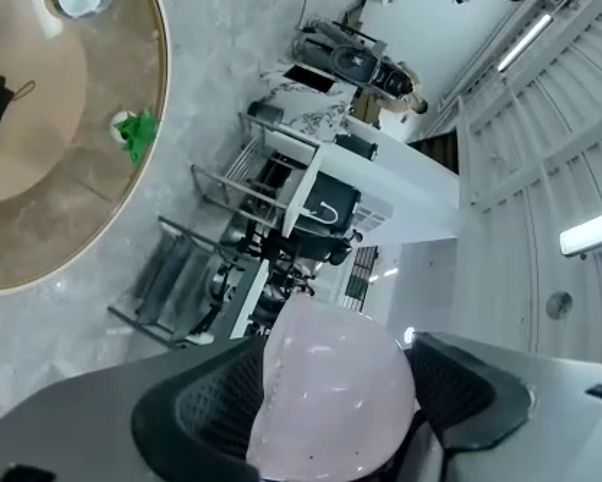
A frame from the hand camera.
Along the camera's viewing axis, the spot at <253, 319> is 159.3 centimeters out.
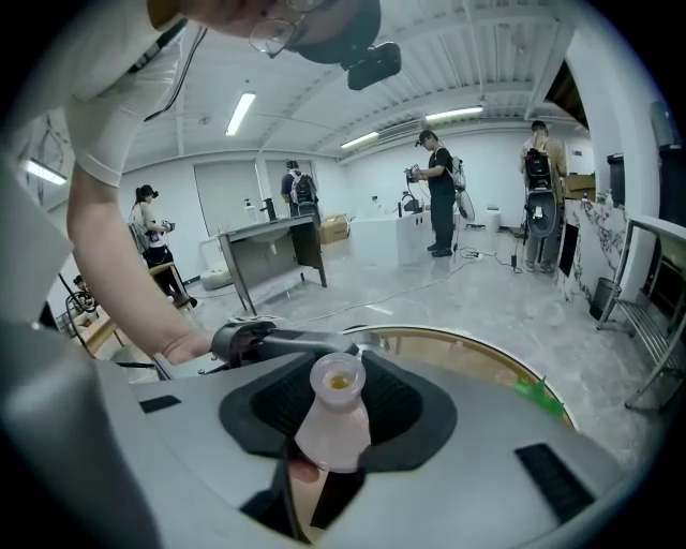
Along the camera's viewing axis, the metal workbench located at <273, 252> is 170.5 centimeters out.
